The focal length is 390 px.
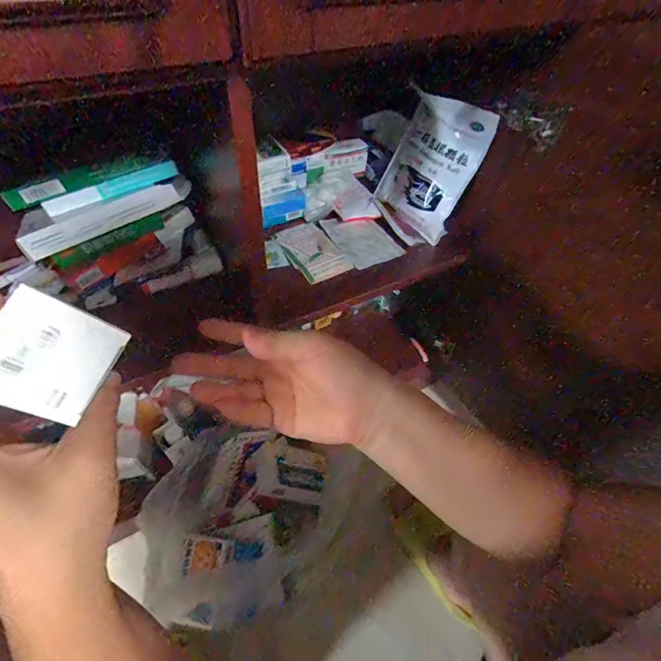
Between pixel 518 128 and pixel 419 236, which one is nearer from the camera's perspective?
pixel 518 128

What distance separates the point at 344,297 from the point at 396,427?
0.374 m

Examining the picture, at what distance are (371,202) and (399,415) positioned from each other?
1.782 ft

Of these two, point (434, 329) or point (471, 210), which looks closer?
point (434, 329)

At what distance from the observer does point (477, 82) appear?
1.835ft

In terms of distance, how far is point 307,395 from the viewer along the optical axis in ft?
0.855

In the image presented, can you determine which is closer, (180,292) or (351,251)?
(180,292)

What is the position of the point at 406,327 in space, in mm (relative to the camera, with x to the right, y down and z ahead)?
(124, -5, 633)

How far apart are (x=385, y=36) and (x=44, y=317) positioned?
2.186 feet

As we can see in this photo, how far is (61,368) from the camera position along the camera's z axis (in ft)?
0.596

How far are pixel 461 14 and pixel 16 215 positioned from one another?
61.7cm

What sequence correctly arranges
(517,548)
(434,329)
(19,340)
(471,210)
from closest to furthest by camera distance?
(19,340) → (517,548) → (434,329) → (471,210)

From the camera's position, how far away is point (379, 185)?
745 mm

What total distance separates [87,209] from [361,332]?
1.428 ft

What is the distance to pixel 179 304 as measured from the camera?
0.583 meters

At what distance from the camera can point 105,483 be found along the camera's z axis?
19.4 cm

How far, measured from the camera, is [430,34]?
54.0 cm

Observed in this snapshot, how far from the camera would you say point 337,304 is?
626 millimetres

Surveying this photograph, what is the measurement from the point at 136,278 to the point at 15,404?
426 mm

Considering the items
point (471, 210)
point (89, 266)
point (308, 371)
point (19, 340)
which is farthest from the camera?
point (471, 210)

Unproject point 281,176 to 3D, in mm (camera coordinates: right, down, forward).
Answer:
(-82, -259, 656)

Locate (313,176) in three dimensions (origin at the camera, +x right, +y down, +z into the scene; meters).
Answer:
(-0.034, -0.296, 0.748)

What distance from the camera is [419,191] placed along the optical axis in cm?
68.9
